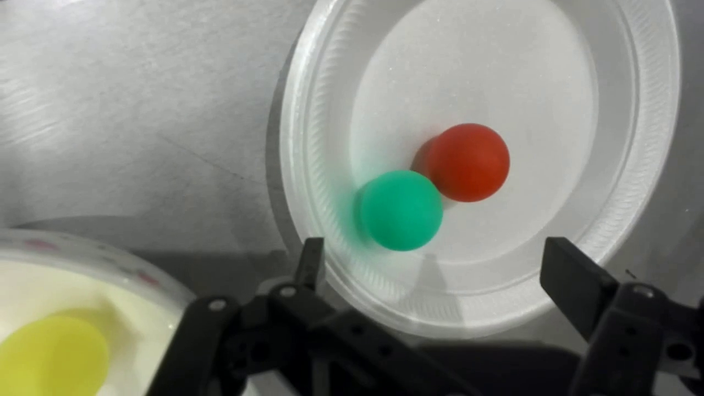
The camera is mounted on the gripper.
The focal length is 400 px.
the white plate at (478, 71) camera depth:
8 inches
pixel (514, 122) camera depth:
9 inches
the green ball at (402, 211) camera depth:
8 inches
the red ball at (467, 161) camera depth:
8 inches
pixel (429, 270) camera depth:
9 inches
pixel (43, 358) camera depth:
6 inches
